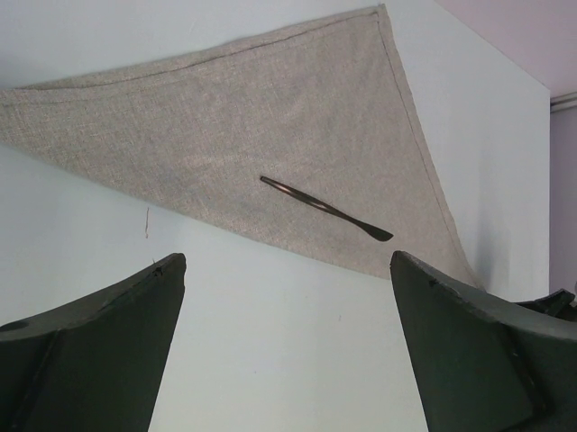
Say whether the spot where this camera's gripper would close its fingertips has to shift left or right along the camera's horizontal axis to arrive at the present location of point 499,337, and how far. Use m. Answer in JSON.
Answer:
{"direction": "right", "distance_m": 0.045}

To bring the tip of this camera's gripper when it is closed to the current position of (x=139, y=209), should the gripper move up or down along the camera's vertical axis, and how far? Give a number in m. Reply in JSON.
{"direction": "up", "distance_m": 0.026}

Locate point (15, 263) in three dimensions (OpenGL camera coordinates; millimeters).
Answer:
(-190, -31, -240)

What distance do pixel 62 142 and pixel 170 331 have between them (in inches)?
7.82

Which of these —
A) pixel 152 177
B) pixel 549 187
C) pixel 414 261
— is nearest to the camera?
pixel 414 261

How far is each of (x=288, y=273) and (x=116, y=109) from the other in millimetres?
220

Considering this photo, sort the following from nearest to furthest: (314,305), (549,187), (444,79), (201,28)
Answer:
1. (201,28)
2. (314,305)
3. (444,79)
4. (549,187)

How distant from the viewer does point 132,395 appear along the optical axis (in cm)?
10.0

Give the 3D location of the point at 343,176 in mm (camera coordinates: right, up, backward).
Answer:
(62, 50, -419)

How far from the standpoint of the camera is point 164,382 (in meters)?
0.296

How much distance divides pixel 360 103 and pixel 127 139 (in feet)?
0.923

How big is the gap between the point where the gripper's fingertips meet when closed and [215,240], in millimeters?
190

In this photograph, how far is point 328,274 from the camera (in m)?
0.406

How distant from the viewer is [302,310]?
1.257ft

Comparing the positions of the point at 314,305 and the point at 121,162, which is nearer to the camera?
the point at 121,162

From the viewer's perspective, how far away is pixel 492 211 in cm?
63.4

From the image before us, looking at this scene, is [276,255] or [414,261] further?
[276,255]

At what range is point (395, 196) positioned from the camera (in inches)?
18.66

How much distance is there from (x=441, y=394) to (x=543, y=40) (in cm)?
75.5

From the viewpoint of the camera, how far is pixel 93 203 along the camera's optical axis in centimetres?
26.8

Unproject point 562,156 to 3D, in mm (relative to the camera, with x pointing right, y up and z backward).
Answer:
(651, 151, -838)

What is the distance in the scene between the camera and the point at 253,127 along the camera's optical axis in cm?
34.9

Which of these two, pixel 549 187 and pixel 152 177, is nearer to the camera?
pixel 152 177

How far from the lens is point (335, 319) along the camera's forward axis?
0.411 meters

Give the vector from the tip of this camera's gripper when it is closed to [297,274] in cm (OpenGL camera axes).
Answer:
(0.8, -4.3, -23.0)

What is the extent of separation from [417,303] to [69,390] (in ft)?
0.333

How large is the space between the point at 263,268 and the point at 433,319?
0.850ft
